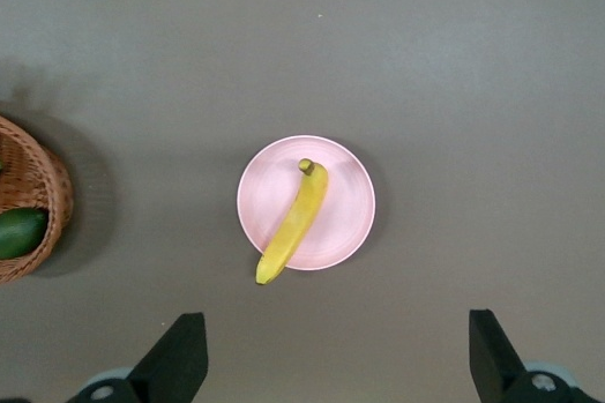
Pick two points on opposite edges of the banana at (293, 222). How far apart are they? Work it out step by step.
Real size ~ 18.3 cm
Endpoints: (270, 281), (318, 163)
Size in the image = sqrt((318 - 270)**2 + (281 - 163)**2) = 127 px
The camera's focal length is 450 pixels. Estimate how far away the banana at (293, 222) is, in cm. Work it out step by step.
Depth = focal length * real size / size in the image = 450 * 18.3 / 127 = 64.8 cm
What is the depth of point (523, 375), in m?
0.110
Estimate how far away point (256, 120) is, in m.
0.647
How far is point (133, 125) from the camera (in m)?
0.649
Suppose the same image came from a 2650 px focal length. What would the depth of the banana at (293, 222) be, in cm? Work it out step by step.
Depth = focal length * real size / size in the image = 2650 * 18.3 / 127 = 381.9 cm
